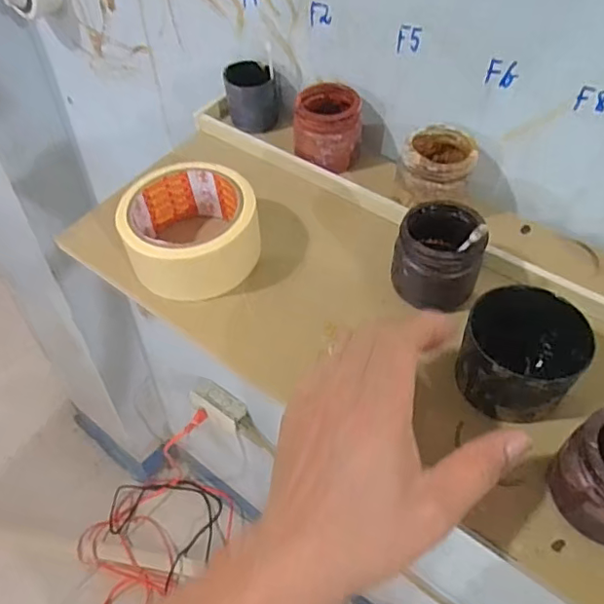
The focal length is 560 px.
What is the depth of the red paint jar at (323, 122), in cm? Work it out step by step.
Edge pixels: (331, 82), (331, 172)
Actual size: about 7.6 cm
Size in pixels = 172 - 82 = 90 px
Depth = focal length * actual size / size in pixels = 560 * 7.6 / 90 = 47.3 cm
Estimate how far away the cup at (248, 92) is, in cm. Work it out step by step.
Edge pixels: (253, 60), (253, 134)
Actual size: about 6.8 cm
Size in pixels = 134 - 60 = 74 px
Depth = focal length * actual size / size in pixels = 560 * 6.8 / 74 = 51.5 cm
